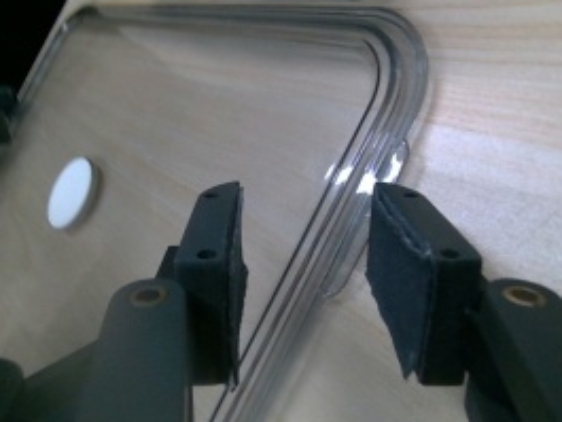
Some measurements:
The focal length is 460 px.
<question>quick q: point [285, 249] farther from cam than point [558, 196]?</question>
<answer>Yes.</answer>
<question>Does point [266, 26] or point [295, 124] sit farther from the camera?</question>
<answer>Point [266, 26].</answer>
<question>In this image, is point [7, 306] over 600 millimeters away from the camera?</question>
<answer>No.</answer>
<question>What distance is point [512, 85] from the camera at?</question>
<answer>104 millimeters.</answer>
